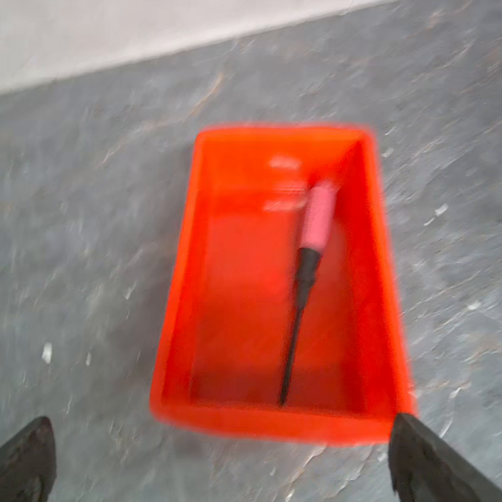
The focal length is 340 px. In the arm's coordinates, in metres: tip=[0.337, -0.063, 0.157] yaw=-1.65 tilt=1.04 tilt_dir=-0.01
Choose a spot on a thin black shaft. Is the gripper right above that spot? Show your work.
Thin black shaft: pixel (295, 329)
Going straight down, the gripper lands at: (245, 468)
Error right in the image ≈ 0.041 m
Error up in the image ≈ 0.079 m
Image right, in the arm's axes = (cos(yaw), sin(yaw)) = (cos(-1.65), sin(-1.65)) = (-0.079, -0.997)
Image up, in the arm's axes = (-sin(yaw), cos(yaw)) = (0.997, -0.079)
Move = error right × image right + error up × image up = 0.041 × (-0.079, -0.997) + 0.079 × (0.997, -0.079) = (0.076, -0.047) m
Goal = tip + move = (0.337, -0.063) + (0.076, -0.047) = (0.413, -0.110) m
Length of the move = √(0.076² + (-0.047)²) = 0.089 m
Lined up (within 0.02 m)? 0.089 ≥ 0.02, so no
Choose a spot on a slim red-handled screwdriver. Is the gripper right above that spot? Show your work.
Slim red-handled screwdriver: pixel (319, 211)
Going straight down, the gripper lands at: (245, 468)
Error right in the image ≈ 0.066 m
Error up in the image ≈ 0.158 m
Image right, in the arm's axes = (cos(yaw), sin(yaw)) = (cos(-1.65), sin(-1.65)) = (-0.079, -0.997)
Image up, in the arm's axes = (-sin(yaw), cos(yaw)) = (0.997, -0.079)
Move = error right × image right + error up × image up = 0.066 × (-0.079, -0.997) + 0.158 × (0.997, -0.079) = (0.152, -0.078) m
Goal = tip + move = (0.337, -0.063) + (0.152, -0.078) = (0.489, -0.141) m
Length of the move = √(0.152² + (-0.078)²) = 0.171 m
Lined up (within 0.02 m)? 0.171 ≥ 0.02, so no
